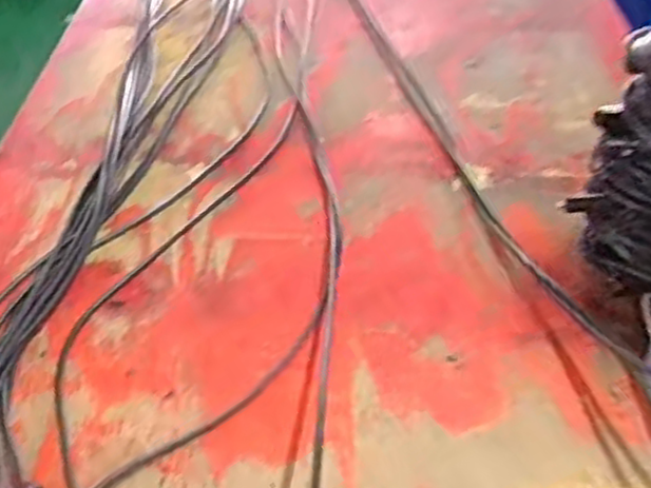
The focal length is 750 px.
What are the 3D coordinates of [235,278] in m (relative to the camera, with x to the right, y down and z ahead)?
(-0.132, 0.051, 1.059)

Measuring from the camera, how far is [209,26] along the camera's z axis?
5.287ft

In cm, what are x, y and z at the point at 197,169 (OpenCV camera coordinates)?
(-21.8, -12.4, 124.4)

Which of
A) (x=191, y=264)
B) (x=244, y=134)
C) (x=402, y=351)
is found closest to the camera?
(x=402, y=351)

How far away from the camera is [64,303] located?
0.97 meters

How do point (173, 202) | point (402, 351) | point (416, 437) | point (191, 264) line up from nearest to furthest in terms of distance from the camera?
point (416, 437) → point (402, 351) → point (191, 264) → point (173, 202)

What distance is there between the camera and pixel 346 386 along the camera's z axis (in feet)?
3.03

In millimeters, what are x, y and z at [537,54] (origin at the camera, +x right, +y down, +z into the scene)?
(453, -414, 1759)

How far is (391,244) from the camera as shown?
1.16 metres

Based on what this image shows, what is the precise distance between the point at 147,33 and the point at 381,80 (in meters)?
0.56

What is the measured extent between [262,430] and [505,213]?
635 millimetres

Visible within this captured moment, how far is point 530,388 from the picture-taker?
94.8 cm

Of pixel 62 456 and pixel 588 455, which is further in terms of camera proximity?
pixel 588 455

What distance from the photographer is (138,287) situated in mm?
1018

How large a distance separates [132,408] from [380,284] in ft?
1.22

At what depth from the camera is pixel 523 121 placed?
1412 mm

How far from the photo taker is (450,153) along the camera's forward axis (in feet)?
4.42

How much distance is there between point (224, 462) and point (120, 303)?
0.919ft

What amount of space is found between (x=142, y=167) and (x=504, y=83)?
0.97 m

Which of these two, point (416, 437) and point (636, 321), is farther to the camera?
point (636, 321)

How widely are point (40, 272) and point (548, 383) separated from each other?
2.262 feet

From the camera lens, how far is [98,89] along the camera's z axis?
4.779 ft

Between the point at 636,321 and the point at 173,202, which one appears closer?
the point at 636,321
